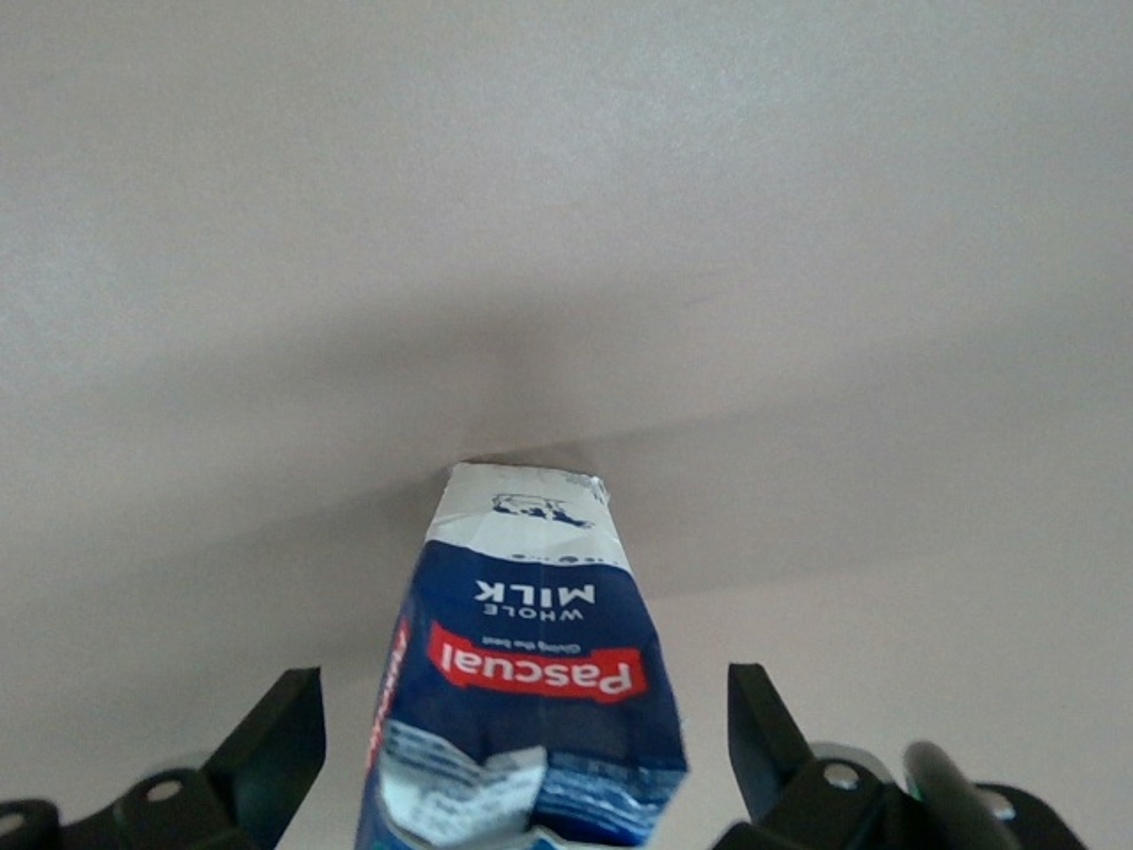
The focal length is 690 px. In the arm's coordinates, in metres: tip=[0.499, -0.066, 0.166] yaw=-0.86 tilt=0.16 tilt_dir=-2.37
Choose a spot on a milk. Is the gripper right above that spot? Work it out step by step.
Milk: at (526, 680)
Going straight down, the gripper lands at: (525, 677)
Error right in the image ≈ 0.001 m
Error up in the image ≈ -0.001 m
Image right, in the arm's axes = (cos(yaw), sin(yaw)) = (cos(-0.86), sin(-0.86)) = (0.652, -0.758)
Image up, in the arm's axes = (-sin(yaw), cos(yaw)) = (0.758, 0.652)
Move = error right × image right + error up × image up = 0.001 × (0.652, -0.758) + (-0.001) × (0.758, 0.652) = (0.000, -0.001) m
New position = tip + move = (0.499, -0.066) + (0.000, -0.001) = (0.499, -0.067) m
Distance to move = √(0.000² + (-0.001)²) = 0.001 m
Lined up (within 0.02 m)? 0.001 < 0.02, so yes
